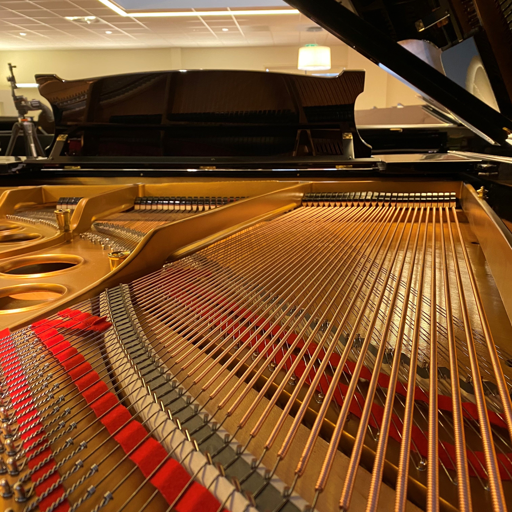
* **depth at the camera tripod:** 3.60m
